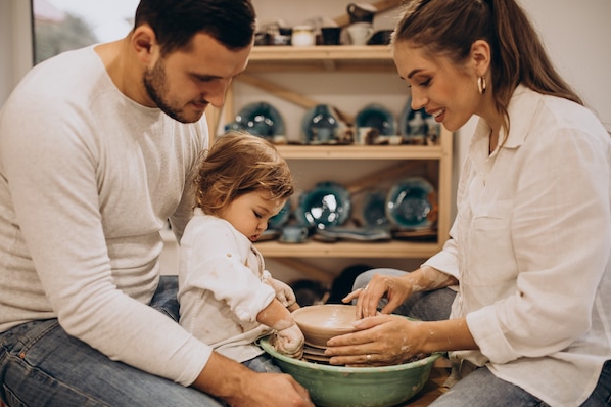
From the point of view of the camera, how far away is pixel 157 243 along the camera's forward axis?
5.75 ft

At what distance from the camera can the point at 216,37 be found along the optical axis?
1442 millimetres

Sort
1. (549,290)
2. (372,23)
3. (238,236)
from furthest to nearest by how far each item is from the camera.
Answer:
1. (372,23)
2. (238,236)
3. (549,290)

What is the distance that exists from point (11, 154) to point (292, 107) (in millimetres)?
2639

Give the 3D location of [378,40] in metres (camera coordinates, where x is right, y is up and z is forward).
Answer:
(0.38, 0.85, 3.39)

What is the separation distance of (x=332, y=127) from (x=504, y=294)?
2.27 metres

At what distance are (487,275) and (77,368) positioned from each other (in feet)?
3.15

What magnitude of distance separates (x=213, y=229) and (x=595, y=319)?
917mm

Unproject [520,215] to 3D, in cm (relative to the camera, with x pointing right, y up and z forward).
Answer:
(48, -3, 145)

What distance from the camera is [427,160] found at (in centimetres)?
385

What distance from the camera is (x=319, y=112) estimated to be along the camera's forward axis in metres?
3.74

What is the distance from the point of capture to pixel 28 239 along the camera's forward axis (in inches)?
54.6

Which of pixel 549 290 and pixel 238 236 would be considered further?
pixel 238 236

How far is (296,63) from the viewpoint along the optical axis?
12.4ft

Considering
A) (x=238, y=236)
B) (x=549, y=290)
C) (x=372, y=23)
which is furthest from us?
(x=372, y=23)

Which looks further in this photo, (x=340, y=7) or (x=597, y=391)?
(x=340, y=7)

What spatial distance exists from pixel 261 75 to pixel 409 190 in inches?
43.7

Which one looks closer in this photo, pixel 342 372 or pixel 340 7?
pixel 342 372

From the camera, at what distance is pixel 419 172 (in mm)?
3892

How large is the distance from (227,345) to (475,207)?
704 mm

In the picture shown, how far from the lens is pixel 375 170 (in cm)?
391

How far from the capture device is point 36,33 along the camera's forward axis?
3.92 meters

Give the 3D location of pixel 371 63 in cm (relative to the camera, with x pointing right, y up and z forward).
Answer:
(38, 80, 376)
